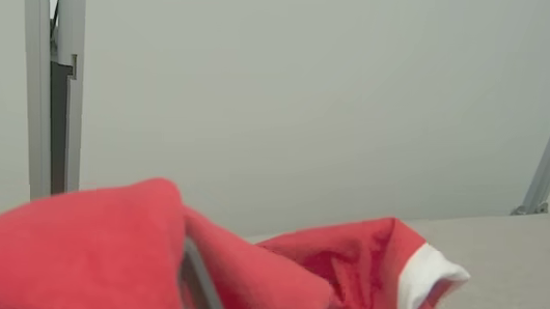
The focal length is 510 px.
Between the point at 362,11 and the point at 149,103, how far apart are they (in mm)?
381

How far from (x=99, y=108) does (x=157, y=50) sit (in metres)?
0.117

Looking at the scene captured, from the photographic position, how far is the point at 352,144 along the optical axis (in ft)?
3.242

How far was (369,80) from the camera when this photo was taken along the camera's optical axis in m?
0.956

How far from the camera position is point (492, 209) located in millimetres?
1289

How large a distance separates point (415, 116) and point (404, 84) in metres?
0.078

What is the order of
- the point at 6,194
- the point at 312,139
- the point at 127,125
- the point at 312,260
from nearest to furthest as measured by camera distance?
the point at 312,260 < the point at 6,194 < the point at 127,125 < the point at 312,139

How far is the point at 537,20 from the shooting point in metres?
1.126

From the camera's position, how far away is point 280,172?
36.38 inches

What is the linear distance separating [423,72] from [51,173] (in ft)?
2.248

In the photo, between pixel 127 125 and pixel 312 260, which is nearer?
pixel 312 260

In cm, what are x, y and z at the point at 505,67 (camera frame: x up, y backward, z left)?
(16.3, -113.2, -43.8)

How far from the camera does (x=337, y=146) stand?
0.971 m

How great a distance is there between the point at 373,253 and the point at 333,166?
701 millimetres

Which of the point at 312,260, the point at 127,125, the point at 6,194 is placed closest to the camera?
the point at 312,260

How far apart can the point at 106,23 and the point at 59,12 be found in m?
0.063

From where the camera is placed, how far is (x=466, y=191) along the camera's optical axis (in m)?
1.213

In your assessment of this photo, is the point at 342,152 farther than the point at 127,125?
Yes

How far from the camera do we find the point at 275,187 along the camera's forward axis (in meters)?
0.928

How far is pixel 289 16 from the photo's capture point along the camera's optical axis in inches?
32.62

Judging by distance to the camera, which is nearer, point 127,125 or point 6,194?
point 6,194

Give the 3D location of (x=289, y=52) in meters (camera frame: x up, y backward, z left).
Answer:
(0.159, -0.850, -0.017)

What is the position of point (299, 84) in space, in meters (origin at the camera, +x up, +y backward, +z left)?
(0.113, -0.882, -0.034)
